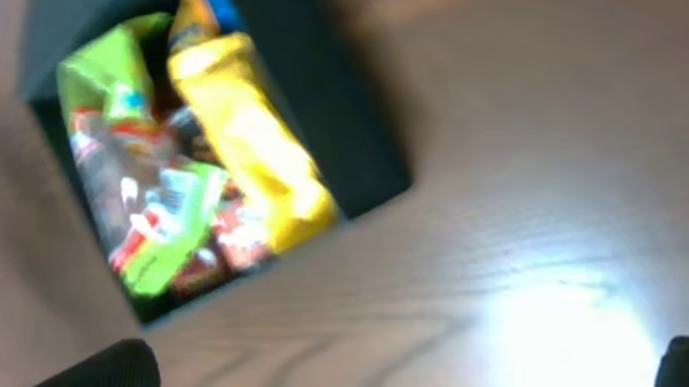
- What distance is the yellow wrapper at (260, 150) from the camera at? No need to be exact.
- Around 277 millimeters.
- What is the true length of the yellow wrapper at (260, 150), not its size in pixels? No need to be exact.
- Around 121 millimeters long.
